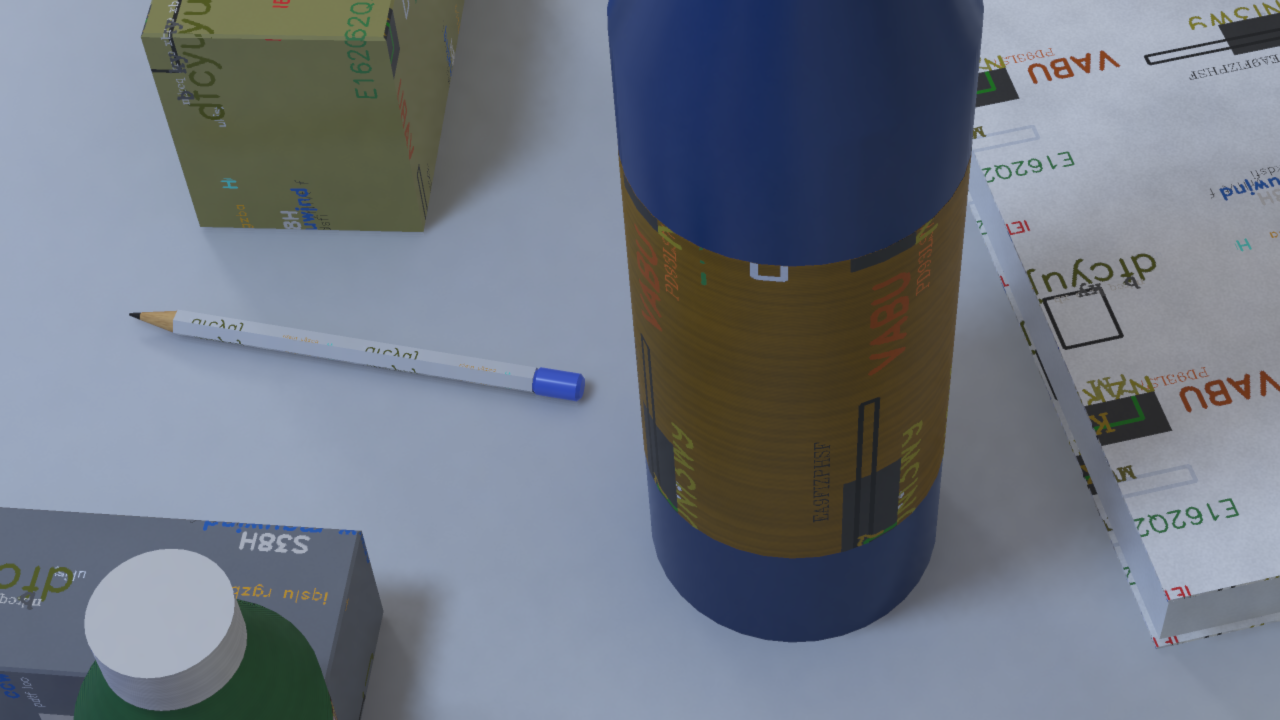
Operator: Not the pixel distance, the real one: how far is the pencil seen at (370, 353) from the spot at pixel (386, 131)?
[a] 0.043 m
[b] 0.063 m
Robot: b
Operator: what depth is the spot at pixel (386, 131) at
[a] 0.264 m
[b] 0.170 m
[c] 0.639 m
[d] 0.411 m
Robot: c
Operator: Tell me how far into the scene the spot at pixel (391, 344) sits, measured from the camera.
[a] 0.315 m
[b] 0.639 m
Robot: b
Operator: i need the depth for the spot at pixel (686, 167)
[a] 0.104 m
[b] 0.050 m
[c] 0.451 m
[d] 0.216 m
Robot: c
